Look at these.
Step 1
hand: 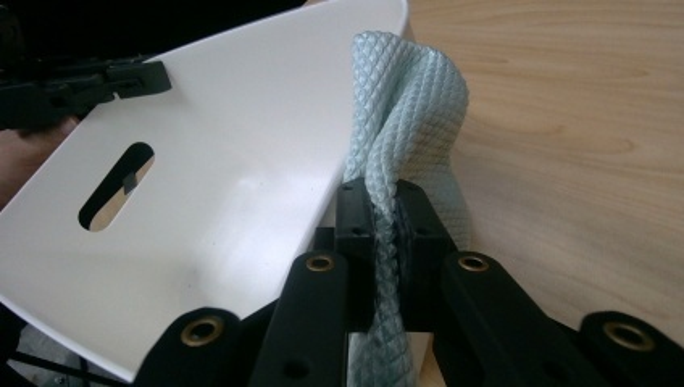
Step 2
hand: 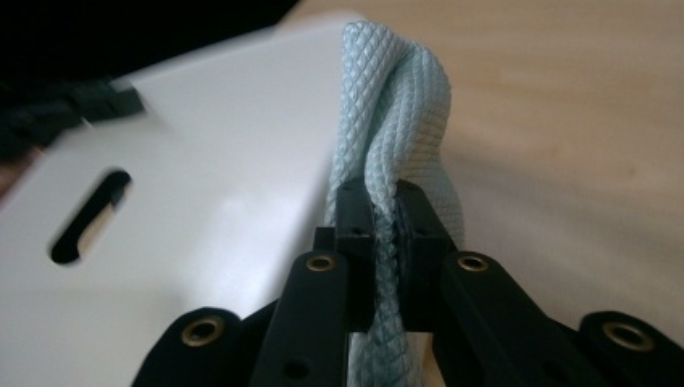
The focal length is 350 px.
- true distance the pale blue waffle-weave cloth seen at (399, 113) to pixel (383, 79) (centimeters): 1.2
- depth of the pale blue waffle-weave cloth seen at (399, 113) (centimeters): 11.0
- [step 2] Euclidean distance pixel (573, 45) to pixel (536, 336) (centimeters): 29.9
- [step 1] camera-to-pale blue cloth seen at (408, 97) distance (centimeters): 11.5
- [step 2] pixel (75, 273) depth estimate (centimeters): 27.3
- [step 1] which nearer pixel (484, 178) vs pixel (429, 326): pixel (429, 326)
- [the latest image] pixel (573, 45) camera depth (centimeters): 27.0
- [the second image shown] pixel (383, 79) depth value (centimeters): 11.2
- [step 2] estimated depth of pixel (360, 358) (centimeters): 7.8
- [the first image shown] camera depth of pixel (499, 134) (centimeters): 26.7
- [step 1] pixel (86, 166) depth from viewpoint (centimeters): 26.8
